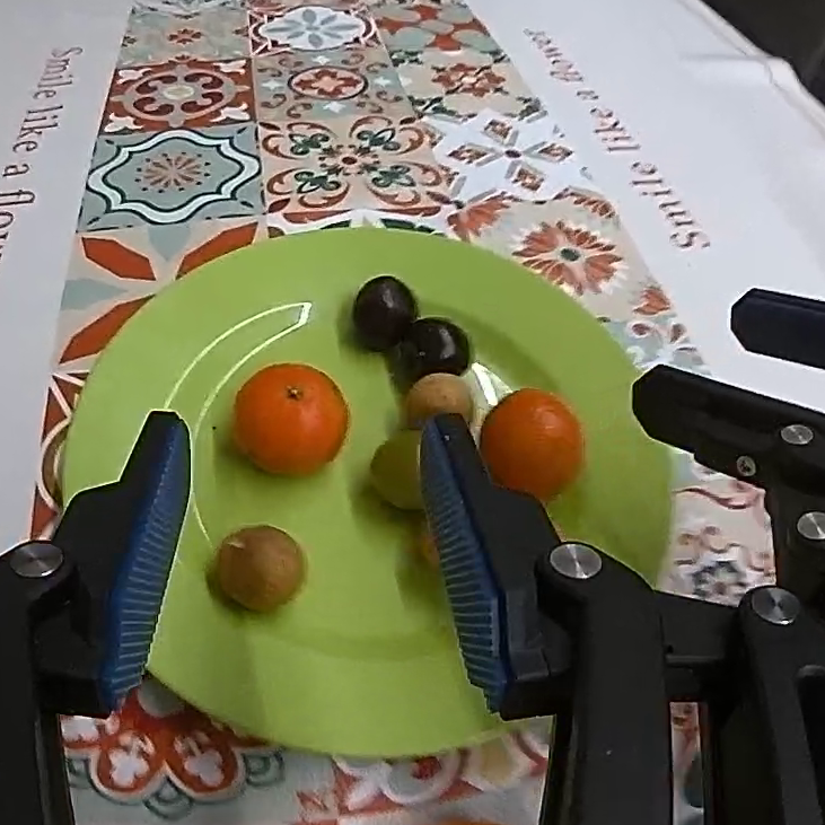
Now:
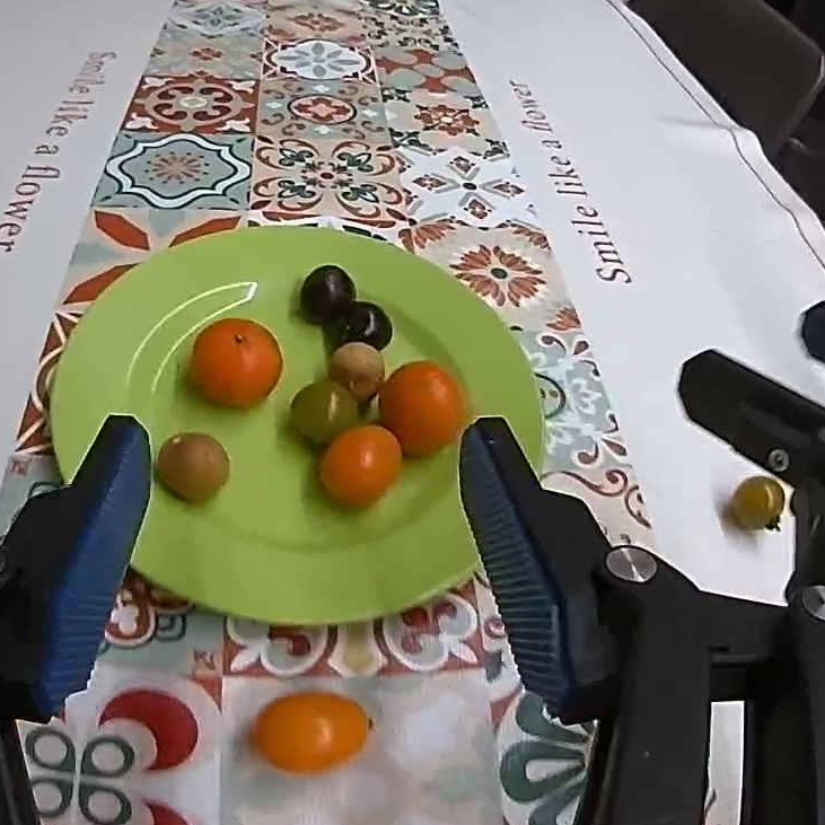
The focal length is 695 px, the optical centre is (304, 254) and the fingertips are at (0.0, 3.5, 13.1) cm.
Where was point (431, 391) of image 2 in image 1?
[540, 423]
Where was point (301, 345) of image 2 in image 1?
[364, 384]
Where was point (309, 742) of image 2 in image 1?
out of view
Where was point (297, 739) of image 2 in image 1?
out of view
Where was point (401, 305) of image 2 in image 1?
[477, 315]
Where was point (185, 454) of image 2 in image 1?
[248, 557]
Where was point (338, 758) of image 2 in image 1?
out of view
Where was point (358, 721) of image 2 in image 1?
out of view
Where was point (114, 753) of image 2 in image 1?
out of view
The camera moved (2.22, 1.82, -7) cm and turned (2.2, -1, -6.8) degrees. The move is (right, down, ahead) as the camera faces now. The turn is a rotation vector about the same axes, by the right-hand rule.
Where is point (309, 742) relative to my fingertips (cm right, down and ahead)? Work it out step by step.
Same point in image 1: out of view, so can't triangulate
Estimated depth ~ 18.1 cm
Right of the camera ~ 0.2 cm
Down from the camera ~ 15.5 cm
From the fingertips = (right, down, depth) - fingertips = (0.2, 15.5, 18.1) - (0.0, 3.5, 13.1) = (0.2, 12.0, 5.0) cm
Is that point where the fingertips would close? no
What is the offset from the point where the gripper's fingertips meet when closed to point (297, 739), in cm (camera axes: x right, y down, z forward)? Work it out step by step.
Same point in image 1: out of view, so can't triangulate
Estimated depth ~ 18.1 cm
Right of the camera ~ -0.2 cm
Down from the camera ~ 15.4 cm
From the fingertips = (right, down, depth) - fingertips = (-0.2, 15.4, 18.1) - (0.0, 3.5, 13.1) = (-0.2, 11.9, 5.0) cm
Is that point where the fingertips would close? no
